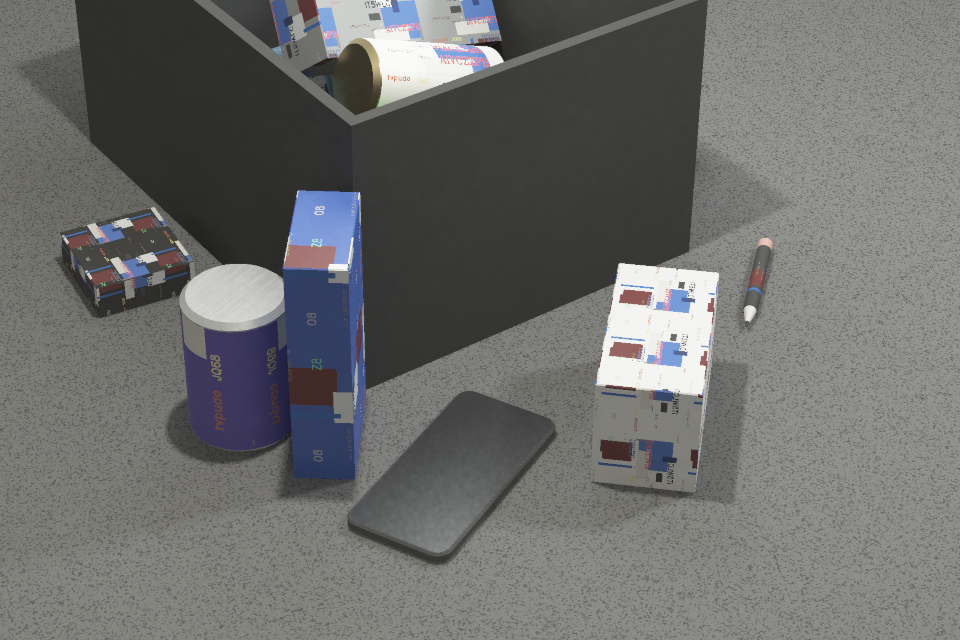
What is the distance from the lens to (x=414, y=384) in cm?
162.0

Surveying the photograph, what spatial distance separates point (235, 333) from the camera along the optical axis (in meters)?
1.49

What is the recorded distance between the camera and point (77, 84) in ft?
6.38

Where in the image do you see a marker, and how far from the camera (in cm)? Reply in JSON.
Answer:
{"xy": [757, 279], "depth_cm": 170.6}

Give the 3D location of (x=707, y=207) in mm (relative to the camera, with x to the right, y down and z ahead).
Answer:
(178, -88, 1802)

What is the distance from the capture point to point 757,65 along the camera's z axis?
1977 mm

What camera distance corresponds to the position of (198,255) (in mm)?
1745

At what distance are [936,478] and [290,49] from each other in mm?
587

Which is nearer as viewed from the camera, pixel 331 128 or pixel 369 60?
pixel 331 128

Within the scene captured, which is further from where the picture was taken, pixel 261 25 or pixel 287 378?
pixel 261 25

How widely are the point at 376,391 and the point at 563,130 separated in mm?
225

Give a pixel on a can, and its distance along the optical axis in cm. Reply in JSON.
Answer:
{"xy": [236, 357], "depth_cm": 150.6}

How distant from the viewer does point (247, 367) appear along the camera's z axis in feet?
4.96

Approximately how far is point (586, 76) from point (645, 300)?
0.16 meters

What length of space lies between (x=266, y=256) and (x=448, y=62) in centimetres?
20.2

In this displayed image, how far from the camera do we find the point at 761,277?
170.9 cm

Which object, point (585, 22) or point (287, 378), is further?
point (585, 22)

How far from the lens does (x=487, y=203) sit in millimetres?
1593

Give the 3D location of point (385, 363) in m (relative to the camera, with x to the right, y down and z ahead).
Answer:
(-0.066, 0.031, 1.613)
